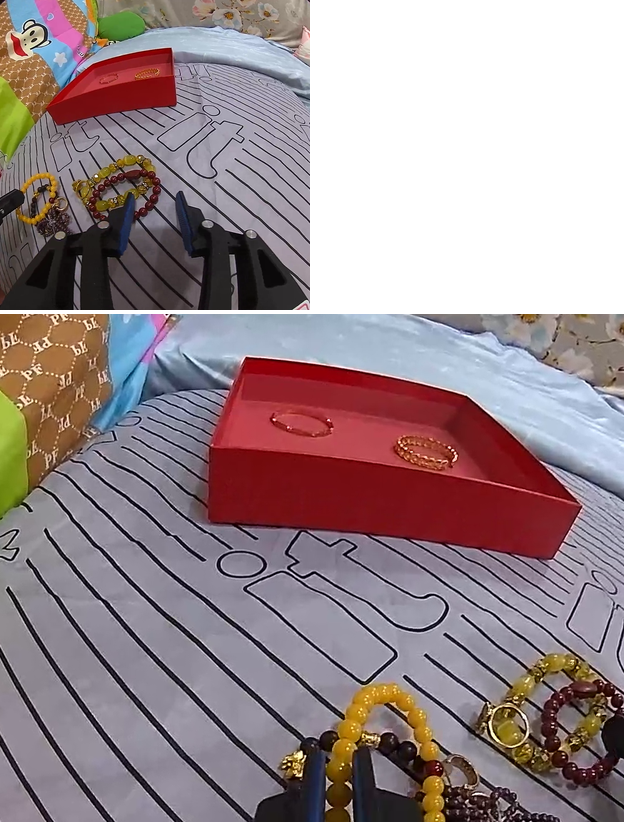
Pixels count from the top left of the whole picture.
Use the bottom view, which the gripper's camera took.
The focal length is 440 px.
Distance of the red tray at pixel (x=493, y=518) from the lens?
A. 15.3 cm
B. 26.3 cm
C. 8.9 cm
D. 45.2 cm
B
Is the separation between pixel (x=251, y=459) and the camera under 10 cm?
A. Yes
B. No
B
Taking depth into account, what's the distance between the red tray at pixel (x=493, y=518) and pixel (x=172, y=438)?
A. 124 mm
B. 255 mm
B
